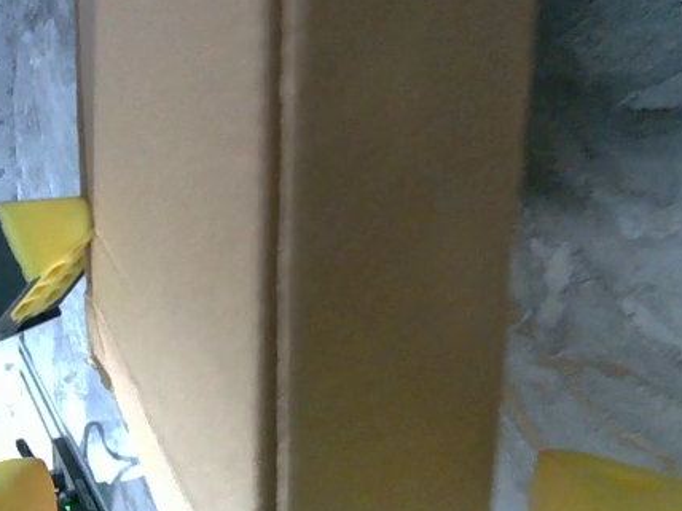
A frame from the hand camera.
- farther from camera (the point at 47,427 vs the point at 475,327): point at 47,427
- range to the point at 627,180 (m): 0.113
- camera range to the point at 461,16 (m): 0.084
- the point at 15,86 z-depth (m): 0.588
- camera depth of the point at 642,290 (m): 0.112
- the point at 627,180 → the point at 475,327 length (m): 0.042
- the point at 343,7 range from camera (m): 0.076
